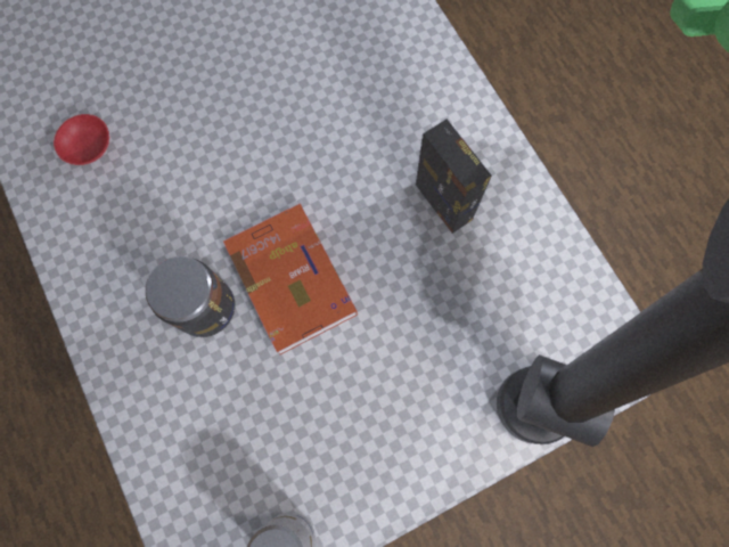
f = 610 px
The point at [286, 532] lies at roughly 66.4 cm from the camera.
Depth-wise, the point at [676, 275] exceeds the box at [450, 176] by 77.8 cm.
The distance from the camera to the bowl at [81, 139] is 92.3 cm.
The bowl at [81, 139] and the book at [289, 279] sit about 40.1 cm from each other.
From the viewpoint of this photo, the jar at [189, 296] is 73.4 cm away.
